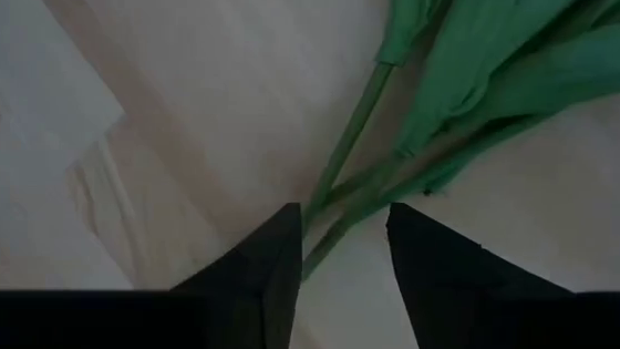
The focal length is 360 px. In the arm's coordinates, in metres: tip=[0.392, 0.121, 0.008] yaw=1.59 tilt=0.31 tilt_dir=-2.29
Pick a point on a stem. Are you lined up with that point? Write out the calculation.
Stem: pixel (347, 215)
Going straight down, the gripper lands at: (353, 205)
Offset right in the image ≈ -0.002 m
Offset up in the image ≈ -0.004 m
Image right, in the arm's axes = (cos(yaw), sin(yaw)) = (cos(1.59), sin(1.59)) = (-0.019, 1.000)
Image up, in the arm's axes = (-sin(yaw), cos(yaw)) = (-1.000, -0.019)
Move = offset right · image right + offset up · image up = -0.002 · (-0.019, 1.000) + (-0.004) · (-1.000, -0.019) = (0.004, -0.002) m
New position = tip + move = (0.392, 0.121) + (0.004, -0.002) = (0.396, 0.119) m
Length of the move = √(0.004² + (-0.002)²) = 0.004 m
Lined up (within 0.02 m)? 0.004 < 0.02, so yes
